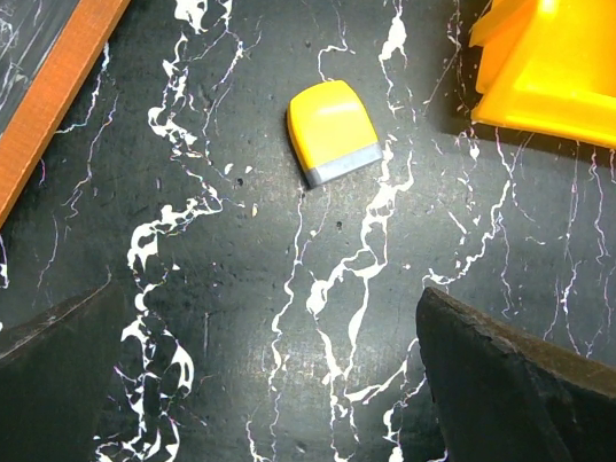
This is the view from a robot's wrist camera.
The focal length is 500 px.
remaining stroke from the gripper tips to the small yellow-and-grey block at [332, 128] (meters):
0.138
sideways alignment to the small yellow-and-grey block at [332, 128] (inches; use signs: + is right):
+1.3
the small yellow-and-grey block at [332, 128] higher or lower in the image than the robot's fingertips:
higher
